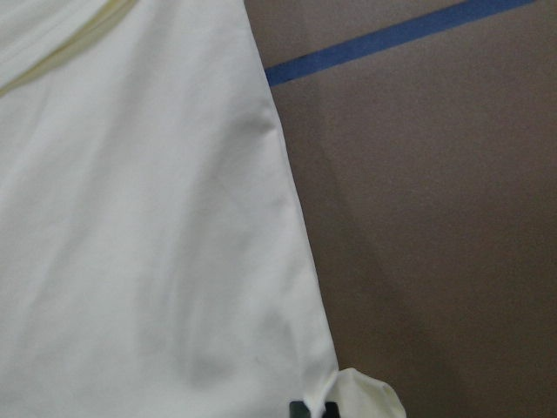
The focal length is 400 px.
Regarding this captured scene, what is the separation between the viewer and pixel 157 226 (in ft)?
0.655

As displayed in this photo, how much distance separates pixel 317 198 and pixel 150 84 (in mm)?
106

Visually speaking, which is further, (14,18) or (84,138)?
(14,18)

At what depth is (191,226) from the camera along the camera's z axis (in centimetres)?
19.5

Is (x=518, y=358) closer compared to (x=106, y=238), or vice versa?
(x=518, y=358)

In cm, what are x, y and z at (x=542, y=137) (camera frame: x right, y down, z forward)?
(10.9, -2.9, 16.6)

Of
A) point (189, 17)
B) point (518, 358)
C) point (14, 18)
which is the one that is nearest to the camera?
point (518, 358)

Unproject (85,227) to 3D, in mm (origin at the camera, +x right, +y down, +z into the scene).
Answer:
(-102, 10, 211)

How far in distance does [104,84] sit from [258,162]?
9.8cm

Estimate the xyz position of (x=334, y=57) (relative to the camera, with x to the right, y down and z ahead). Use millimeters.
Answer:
(26, -72, 192)

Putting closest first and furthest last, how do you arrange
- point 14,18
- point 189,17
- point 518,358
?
point 518,358
point 189,17
point 14,18

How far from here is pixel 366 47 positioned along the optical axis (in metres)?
0.189

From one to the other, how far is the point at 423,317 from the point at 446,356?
0.018m

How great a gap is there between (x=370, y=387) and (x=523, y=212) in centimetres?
9.4

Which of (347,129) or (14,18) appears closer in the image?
(347,129)

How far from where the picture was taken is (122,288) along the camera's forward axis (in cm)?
20.2

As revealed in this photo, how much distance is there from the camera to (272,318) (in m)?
0.178

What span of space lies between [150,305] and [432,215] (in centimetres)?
13.8

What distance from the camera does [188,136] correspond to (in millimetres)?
201

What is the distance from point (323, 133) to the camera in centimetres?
18.9

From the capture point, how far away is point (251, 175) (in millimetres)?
194

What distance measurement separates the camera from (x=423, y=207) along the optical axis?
17.4cm

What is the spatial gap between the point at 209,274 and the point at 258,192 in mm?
46
